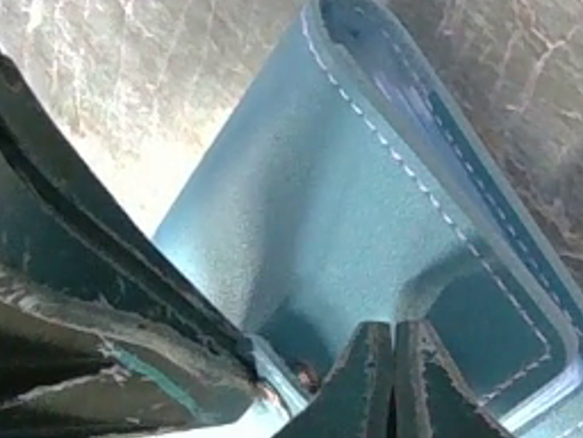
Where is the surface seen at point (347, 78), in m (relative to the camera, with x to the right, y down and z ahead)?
(0.009, -0.021, 0.151)

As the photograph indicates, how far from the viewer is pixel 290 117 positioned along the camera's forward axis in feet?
0.532

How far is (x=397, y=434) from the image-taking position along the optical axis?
0.099 meters

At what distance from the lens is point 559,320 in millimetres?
134

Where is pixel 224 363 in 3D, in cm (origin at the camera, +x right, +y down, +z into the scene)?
(-1.0, 2.4, 16.4)

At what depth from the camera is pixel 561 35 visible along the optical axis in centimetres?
13.7

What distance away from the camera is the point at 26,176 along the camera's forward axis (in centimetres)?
12.7

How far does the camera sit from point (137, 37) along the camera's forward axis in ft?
0.719

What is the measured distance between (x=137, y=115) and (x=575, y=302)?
12.0cm

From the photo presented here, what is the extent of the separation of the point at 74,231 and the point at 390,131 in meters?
0.048

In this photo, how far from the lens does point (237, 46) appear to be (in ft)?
0.634

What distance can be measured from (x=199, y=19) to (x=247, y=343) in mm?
68

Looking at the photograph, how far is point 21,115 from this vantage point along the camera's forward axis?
5.03 inches

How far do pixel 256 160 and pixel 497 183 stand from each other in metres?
0.044

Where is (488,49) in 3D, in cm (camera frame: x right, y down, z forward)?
(3.0, -2.6, 14.8)

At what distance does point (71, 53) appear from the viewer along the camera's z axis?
0.795ft
